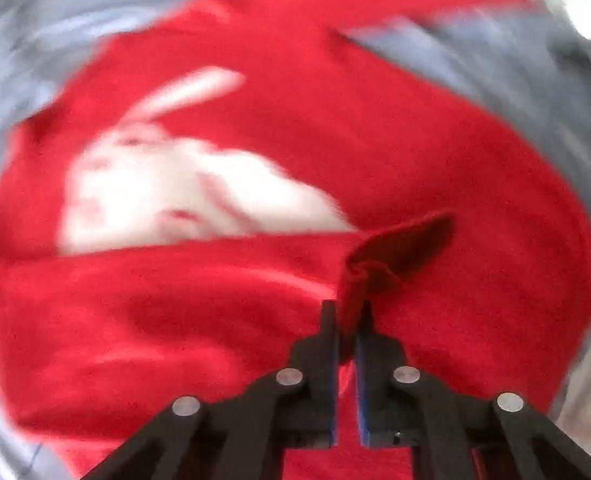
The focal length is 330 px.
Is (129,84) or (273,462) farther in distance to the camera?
(129,84)

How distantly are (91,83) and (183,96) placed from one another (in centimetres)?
12.5

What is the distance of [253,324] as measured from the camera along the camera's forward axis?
0.482 feet

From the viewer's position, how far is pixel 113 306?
0.156 meters

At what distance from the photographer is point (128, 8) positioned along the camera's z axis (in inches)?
12.35

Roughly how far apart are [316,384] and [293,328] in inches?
2.79

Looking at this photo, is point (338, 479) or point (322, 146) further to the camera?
point (322, 146)

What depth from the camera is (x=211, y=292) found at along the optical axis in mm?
153

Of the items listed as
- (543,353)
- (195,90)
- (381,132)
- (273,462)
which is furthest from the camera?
(195,90)

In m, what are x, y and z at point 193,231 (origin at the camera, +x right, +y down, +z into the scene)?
(-0.053, -0.004, 0.168)

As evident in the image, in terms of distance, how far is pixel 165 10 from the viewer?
0.291 m

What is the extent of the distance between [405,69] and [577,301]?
191 mm

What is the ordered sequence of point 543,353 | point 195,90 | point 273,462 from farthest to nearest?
point 195,90, point 543,353, point 273,462

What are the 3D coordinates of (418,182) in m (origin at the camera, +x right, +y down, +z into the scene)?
(0.066, -0.031, 0.170)

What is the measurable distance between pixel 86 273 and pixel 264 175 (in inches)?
4.70

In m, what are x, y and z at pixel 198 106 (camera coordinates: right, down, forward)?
(-0.070, -0.092, 0.214)

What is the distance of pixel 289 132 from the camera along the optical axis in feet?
0.642

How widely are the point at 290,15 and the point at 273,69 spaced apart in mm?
78

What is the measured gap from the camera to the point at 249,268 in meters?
0.154

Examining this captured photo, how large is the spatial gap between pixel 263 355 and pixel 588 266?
17.7cm

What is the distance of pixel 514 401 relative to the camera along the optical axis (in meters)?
0.055

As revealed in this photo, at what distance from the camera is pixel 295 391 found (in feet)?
0.230

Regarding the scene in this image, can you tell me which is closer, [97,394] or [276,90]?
[97,394]
